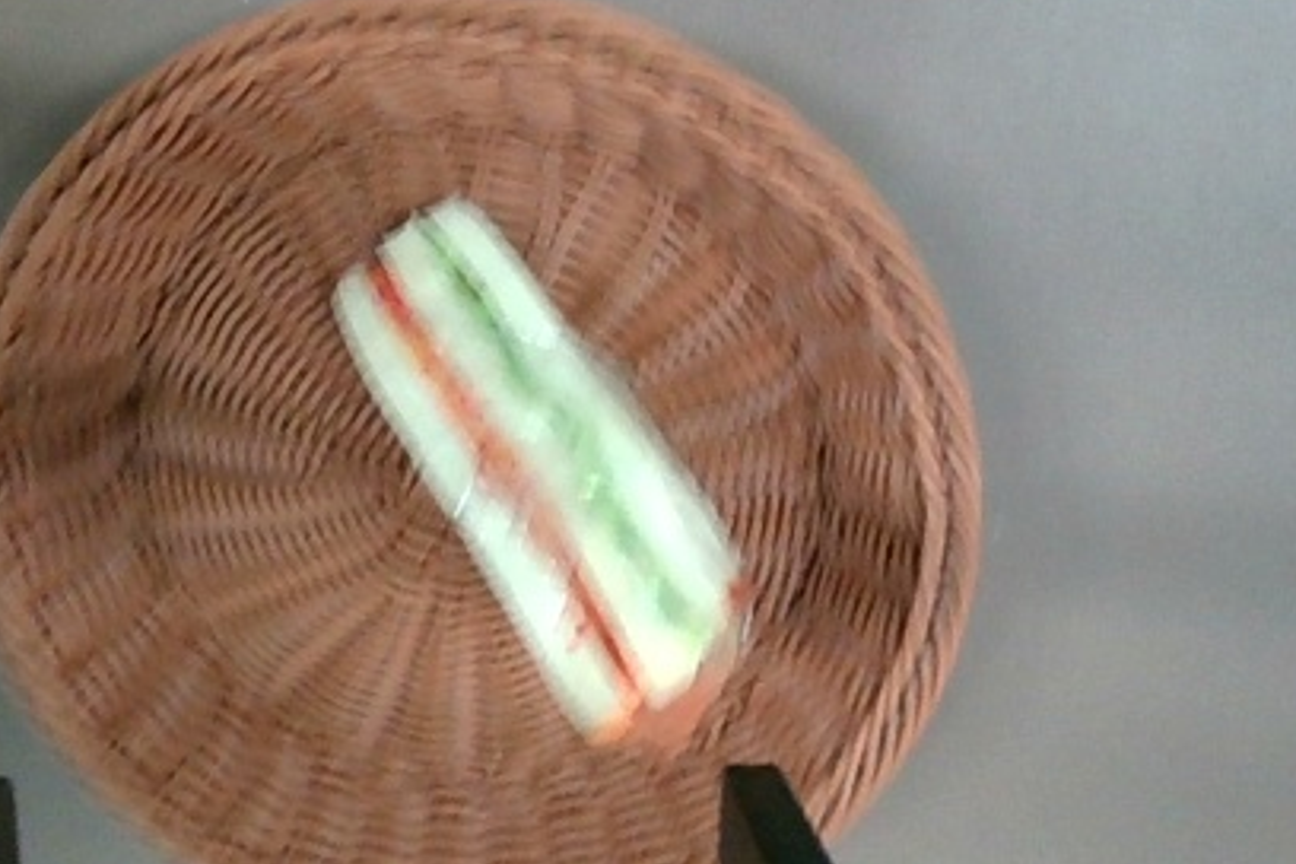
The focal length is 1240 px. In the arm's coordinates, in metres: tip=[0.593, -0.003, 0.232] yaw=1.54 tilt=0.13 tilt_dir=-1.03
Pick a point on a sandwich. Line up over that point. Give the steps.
Sandwich: at (538, 471)
Spot straight below the gripper: (550, 465)
Error right in the picture ≈ -0.003 m
Error up in the picture ≈ -0.001 m
Picture right, in the arm's axes = (cos(yaw), sin(yaw)) = (cos(1.54), sin(1.54)) = (0.031, 1.000)
Picture up, in the arm's axes = (-sin(yaw), cos(yaw)) = (-1.000, 0.031)
Move = error right * picture right + error up * picture up = -0.003 * (0.031, 1.000) + (-0.001) * (-1.000, 0.031) = (0.001, -0.003) m
Target = tip + move = (0.593, -0.003) + (0.001, -0.003) = (0.594, -0.006) m
Length of the move = sqrt(0.001^2 + (-0.003)^2) = 0.003 m
Already lined up (within 0.02 m)? 0.003 < 0.02, so yes
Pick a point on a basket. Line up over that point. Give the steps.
Basket: at (160, 554)
Spot straight below the gripper: (550, 465)
Error right in the picture ≈ -0.136 m
Error up in the picture ≈ -0.059 m
Picture right, in the arm's axes = (cos(yaw), sin(yaw)) = (cos(1.54), sin(1.54)) = (0.031, 1.000)
Picture up, in the arm's axes = (-sin(yaw), cos(yaw)) = (-1.000, 0.031)
Move = error right * picture right + error up * picture up = -0.136 * (0.031, 1.000) + (-0.059) * (-1.000, 0.031) = (0.055, -0.138) m
Target = tip + move = (0.593, -0.003) + (0.055, -0.138) = (0.648, -0.141) m
Length of the move = sqrt(0.055^2 + (-0.138)^2) = 0.149 m
Already lined up (within 0.02 m)? 0.149 >= 0.02, so no
